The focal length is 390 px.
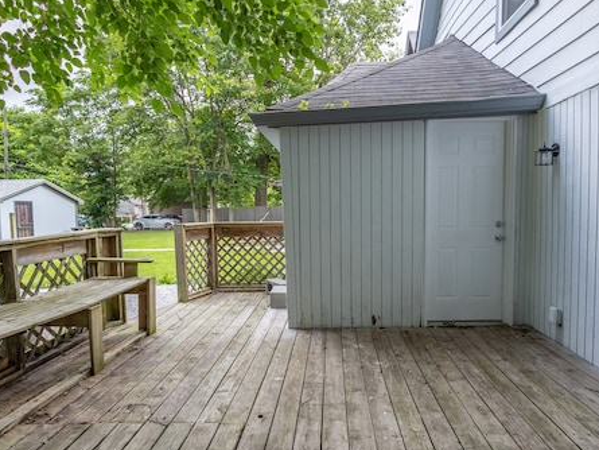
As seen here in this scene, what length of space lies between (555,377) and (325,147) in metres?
2.72

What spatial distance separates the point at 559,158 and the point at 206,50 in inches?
117

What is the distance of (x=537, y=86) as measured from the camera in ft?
11.9

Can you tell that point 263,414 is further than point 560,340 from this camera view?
No

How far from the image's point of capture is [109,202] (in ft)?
75.4

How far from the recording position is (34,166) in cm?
2163

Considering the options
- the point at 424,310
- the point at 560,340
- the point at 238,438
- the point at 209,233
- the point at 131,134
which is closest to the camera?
the point at 238,438

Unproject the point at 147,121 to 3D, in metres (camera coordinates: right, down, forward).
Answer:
(-6.72, -4.54, 17.96)

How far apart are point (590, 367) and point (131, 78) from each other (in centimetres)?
375

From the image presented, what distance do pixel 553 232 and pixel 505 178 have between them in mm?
755

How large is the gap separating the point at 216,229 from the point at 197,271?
682 mm

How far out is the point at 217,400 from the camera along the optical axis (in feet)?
8.04

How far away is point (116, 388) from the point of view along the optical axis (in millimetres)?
2675

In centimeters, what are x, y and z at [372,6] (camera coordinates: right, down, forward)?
(245, -727, 1325)

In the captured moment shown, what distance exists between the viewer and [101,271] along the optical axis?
414cm

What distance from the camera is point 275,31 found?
85.7 inches

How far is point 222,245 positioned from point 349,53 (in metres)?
10.0

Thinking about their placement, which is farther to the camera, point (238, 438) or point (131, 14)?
point (131, 14)

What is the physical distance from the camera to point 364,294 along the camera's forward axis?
397 cm

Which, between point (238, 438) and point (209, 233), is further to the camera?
point (209, 233)

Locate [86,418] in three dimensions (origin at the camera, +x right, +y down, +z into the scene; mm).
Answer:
(-1213, 1109, 2273)

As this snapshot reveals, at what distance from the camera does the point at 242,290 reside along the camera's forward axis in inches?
235

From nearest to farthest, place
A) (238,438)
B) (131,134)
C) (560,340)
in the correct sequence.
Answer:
(238,438) → (560,340) → (131,134)
